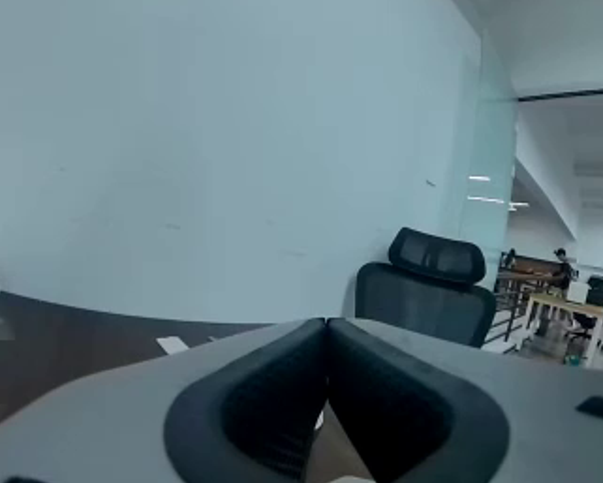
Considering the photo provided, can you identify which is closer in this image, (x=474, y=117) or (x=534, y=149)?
(x=474, y=117)

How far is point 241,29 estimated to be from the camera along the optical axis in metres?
0.710

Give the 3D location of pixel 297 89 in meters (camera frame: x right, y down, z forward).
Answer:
(-0.019, -0.502, 0.852)

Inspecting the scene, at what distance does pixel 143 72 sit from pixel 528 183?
417.3 centimetres

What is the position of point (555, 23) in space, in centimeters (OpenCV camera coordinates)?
(226.0, -183.9, 146.6)

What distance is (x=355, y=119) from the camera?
1005mm

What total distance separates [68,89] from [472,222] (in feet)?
6.458

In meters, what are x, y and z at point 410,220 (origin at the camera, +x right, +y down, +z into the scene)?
(0.517, -0.089, 1.289)

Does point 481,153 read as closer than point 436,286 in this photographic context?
No

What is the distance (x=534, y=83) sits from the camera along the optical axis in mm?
1699

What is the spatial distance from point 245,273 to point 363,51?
958 mm

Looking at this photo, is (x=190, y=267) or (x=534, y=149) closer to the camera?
(x=190, y=267)

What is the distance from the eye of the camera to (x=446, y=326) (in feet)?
3.466

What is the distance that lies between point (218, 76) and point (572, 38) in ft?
9.445

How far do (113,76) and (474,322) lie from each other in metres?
1.473

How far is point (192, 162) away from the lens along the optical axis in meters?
0.744

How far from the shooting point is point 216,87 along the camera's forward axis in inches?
28.54

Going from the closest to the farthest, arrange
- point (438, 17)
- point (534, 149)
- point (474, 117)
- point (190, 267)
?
point (190, 267), point (438, 17), point (474, 117), point (534, 149)

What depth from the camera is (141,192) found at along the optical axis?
69.7 cm

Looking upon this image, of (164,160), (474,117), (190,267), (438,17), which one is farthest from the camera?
(474,117)

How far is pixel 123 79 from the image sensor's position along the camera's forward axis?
59.9cm

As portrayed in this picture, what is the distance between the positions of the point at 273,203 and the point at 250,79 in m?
0.396

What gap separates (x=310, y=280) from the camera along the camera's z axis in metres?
1.042
